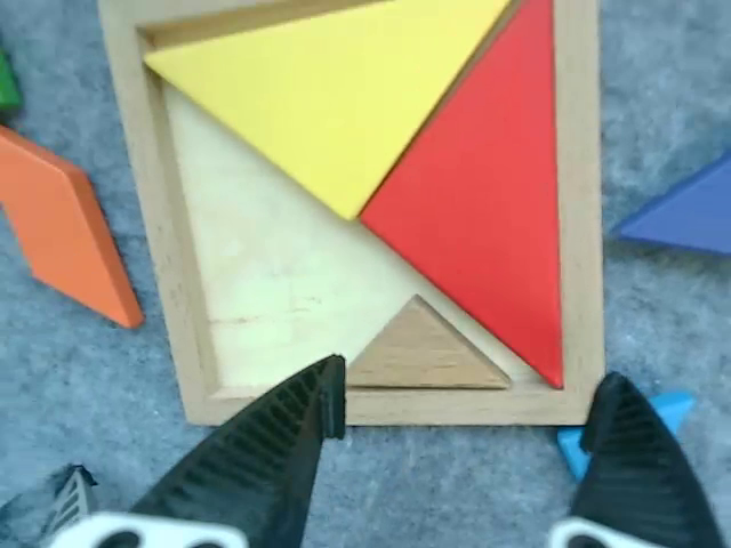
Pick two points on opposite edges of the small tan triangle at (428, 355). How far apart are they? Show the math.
Real span: about 2.2 cm
Opposite edges: (428, 387), (429, 306)
Apparent span = sqrt((429 - 428)^2 + (387 - 306)^2) = 81 px
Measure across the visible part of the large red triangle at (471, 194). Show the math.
Real span: about 4.4 cm
Opposite edges: (373, 197), (557, 193)
Apparent span = sqrt((557 - 373)^2 + (197 - 193)^2) = 184 px
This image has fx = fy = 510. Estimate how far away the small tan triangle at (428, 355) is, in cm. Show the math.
Distance = focal length * real span / apparent span = 510 * 2.2 / 81 = 13.9 cm
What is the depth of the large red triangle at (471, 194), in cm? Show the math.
Distance = focal length * real span / apparent span = 510 * 4.4 / 184 = 12.2 cm
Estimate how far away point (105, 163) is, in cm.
15.3
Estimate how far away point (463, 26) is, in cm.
11.5
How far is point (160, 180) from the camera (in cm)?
14.2
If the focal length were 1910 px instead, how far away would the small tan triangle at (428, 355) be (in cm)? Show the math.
Distance = focal length * real span / apparent span = 1910 * 2.2 / 81 = 51.9 cm
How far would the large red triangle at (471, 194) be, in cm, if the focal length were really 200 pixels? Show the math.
Distance = focal length * real span / apparent span = 200 * 4.4 / 184 = 4.8 cm
